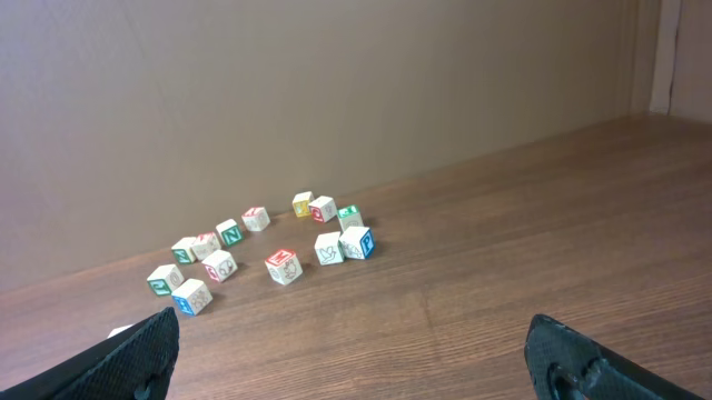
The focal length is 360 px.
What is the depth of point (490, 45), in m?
0.557
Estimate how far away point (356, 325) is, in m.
0.353
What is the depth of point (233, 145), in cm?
59.2
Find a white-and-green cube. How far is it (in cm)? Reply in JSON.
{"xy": [349, 215], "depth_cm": 50.1}
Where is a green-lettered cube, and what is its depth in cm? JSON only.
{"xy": [164, 279], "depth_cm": 48.8}
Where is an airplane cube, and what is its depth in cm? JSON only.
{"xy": [191, 295], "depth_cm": 43.3}
